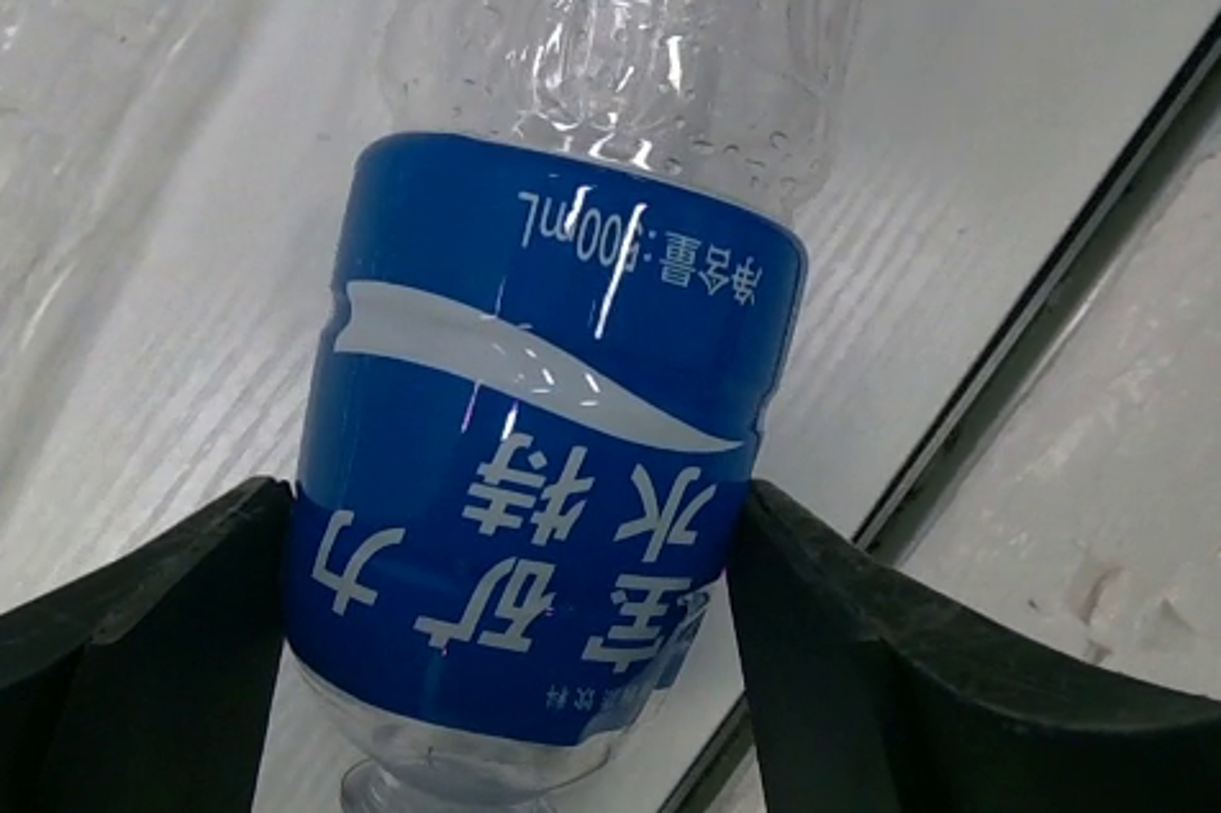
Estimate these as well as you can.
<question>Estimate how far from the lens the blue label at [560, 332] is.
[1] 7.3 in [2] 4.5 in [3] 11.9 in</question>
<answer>[2]</answer>
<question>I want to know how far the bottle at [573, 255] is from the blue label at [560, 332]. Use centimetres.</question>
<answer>0.9 cm</answer>
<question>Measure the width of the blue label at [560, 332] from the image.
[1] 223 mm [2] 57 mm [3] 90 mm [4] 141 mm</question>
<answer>[2]</answer>
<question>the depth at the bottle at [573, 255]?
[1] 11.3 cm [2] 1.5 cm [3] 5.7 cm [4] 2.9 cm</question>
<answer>[1]</answer>
